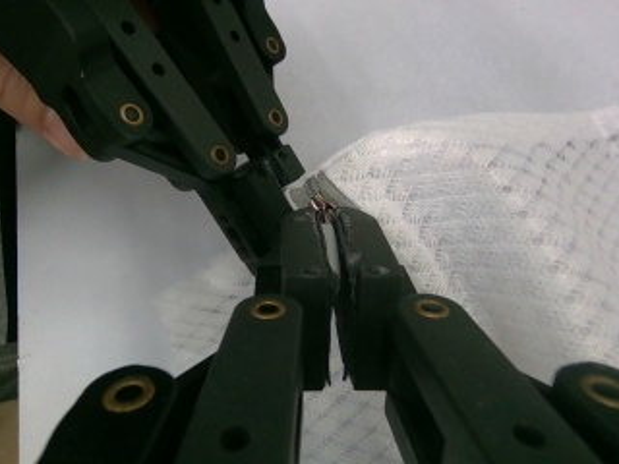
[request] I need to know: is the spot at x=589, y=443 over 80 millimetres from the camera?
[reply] no
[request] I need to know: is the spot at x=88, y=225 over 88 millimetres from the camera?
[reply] yes
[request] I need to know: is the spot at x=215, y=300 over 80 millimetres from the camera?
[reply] yes
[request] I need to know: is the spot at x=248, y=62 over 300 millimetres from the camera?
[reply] no
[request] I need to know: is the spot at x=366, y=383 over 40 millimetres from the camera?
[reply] yes
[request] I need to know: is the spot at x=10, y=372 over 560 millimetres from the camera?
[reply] no
